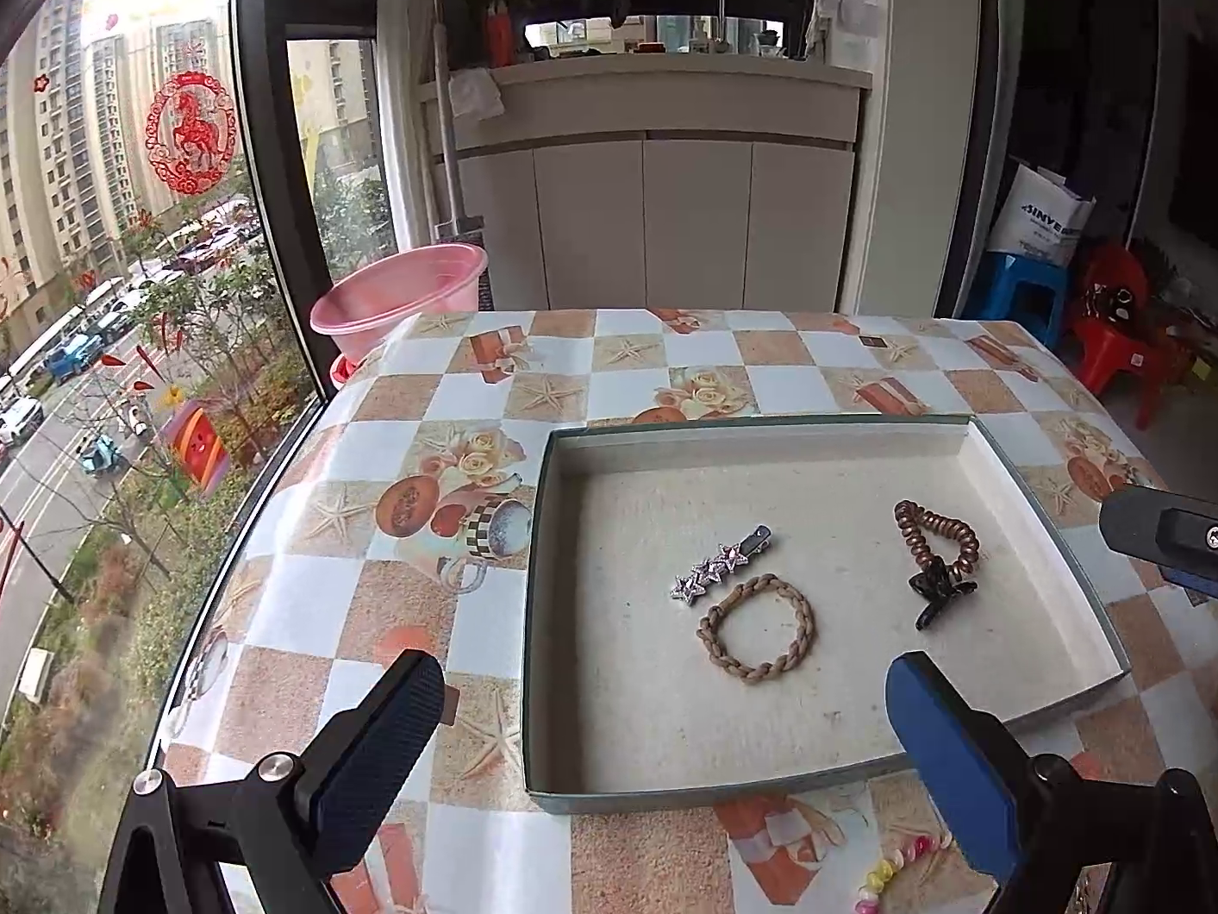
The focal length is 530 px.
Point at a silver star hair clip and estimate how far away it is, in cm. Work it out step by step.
Pixel: (712, 571)
Edge pixels: (672, 598), (769, 529)
Apparent size = √((769 − 672)² + (598 − 529)²) = 119 px
Real size ≈ 6.4 cm
Depth = focal length × real size / apparent size = 530 × 6.4 / 119 = 28.5 cm
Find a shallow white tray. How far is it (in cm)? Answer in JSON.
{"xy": [631, 723], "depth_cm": 21.9}
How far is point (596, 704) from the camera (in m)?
0.225
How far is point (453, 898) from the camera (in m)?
0.158
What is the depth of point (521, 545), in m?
0.295
